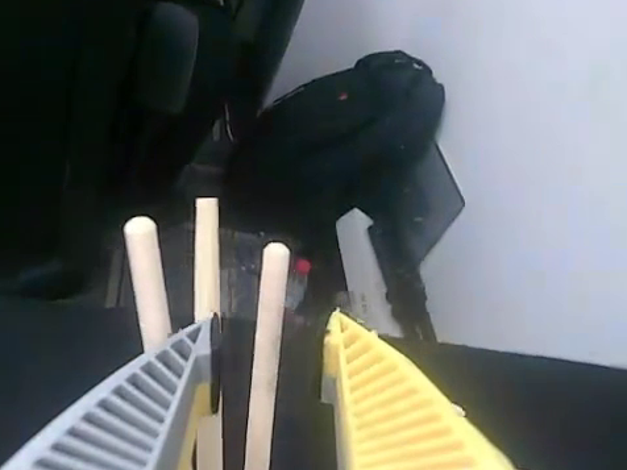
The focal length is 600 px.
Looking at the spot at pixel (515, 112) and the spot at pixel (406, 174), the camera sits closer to the spot at pixel (515, 112).
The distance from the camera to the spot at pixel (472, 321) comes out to 0.985 m.
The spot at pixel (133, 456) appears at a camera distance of 0.086 m.
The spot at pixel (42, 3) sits 0.425 m from the camera.
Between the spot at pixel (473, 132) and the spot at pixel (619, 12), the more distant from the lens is the spot at pixel (473, 132).
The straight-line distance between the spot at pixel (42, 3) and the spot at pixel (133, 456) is 0.430 m.
